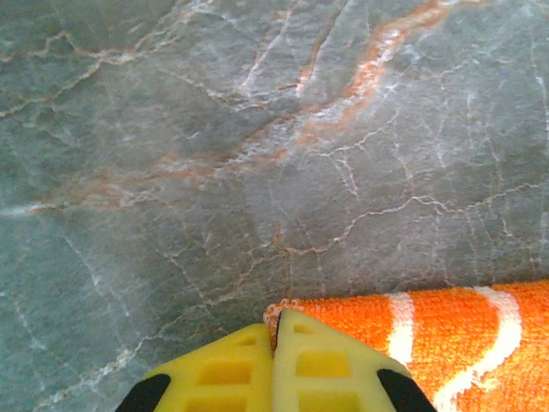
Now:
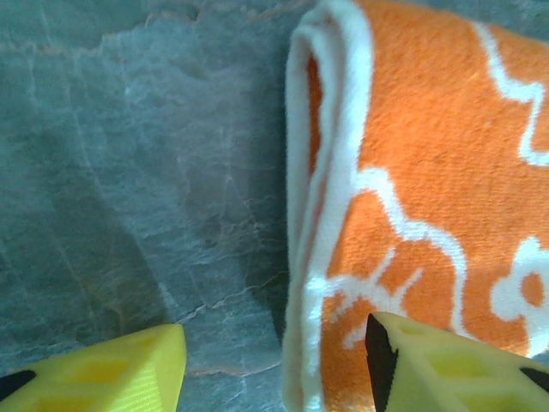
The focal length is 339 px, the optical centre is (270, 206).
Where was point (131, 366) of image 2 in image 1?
on the gripper
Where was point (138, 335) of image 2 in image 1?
on the gripper
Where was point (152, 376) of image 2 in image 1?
on the gripper
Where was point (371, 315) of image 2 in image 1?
on the gripper
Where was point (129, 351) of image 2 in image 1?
on the gripper
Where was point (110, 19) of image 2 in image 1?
out of view
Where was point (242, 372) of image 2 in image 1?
out of view
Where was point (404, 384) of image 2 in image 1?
on the gripper
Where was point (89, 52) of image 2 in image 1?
out of view
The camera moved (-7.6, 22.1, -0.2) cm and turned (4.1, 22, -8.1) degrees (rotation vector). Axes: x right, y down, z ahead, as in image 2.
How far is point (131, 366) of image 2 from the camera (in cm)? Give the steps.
Same point in image 1: it moves with the camera, so can't triangulate
Depth by eye ≈ 6.8 cm
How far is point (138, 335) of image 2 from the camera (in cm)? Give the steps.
Same point in image 1: it moves with the camera, so can't triangulate
Depth by eye ≈ 8.2 cm
